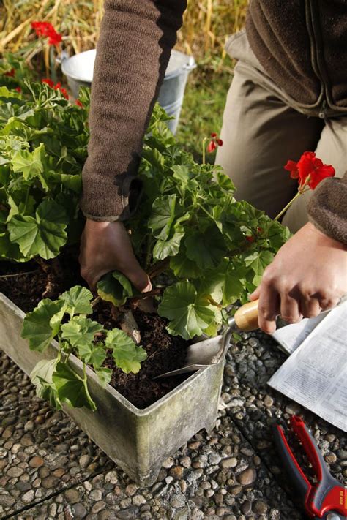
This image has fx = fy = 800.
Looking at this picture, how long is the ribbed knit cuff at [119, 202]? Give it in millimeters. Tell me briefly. About 89 millimetres.
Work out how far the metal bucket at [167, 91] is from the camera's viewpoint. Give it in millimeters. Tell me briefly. 2007 millimetres, roughly.
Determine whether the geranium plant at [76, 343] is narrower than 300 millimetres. yes
